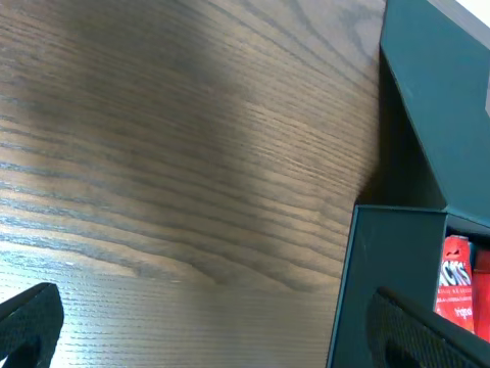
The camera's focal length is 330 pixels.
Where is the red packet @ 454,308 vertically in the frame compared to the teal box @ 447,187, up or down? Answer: down
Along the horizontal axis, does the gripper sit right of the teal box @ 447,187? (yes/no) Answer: no
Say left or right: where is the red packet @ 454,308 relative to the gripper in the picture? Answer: right
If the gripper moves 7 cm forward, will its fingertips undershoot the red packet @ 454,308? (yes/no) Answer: yes
